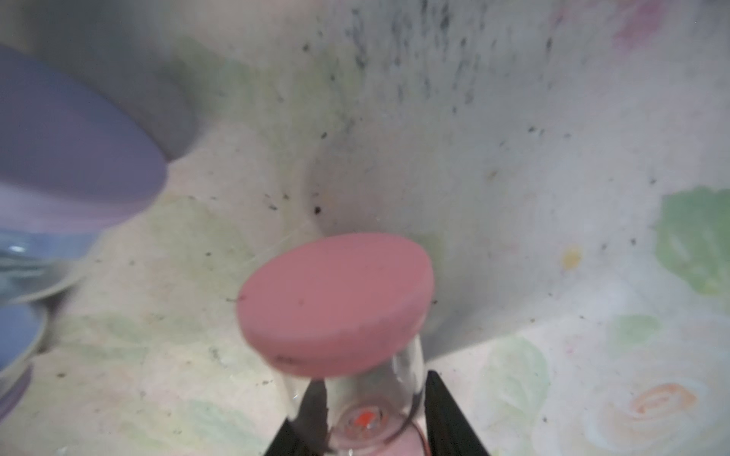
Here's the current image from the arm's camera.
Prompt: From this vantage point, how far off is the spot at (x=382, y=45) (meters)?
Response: 0.067 m

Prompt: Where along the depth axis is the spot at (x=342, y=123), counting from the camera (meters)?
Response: 0.073 m

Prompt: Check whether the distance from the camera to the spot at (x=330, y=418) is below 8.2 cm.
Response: yep

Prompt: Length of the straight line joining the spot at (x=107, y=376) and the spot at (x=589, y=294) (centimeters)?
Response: 18.9 cm

